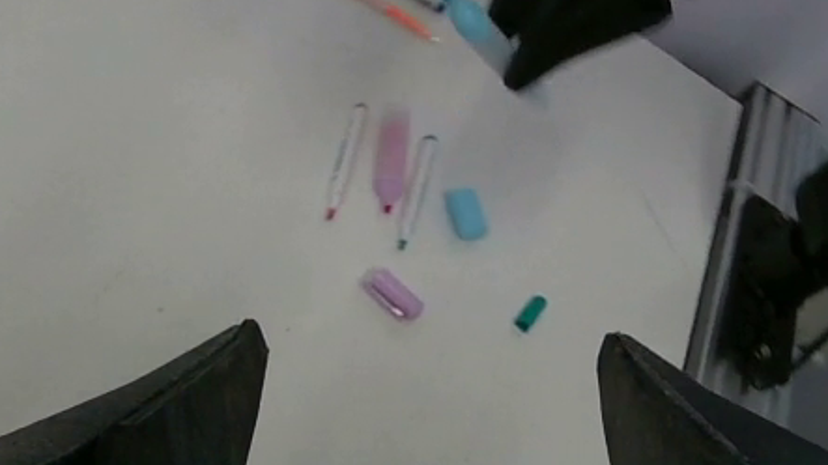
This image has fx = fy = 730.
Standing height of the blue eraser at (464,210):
0.016 m
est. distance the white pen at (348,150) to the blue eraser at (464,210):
0.099 m
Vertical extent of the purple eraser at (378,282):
0.018 m
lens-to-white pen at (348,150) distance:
0.557 m
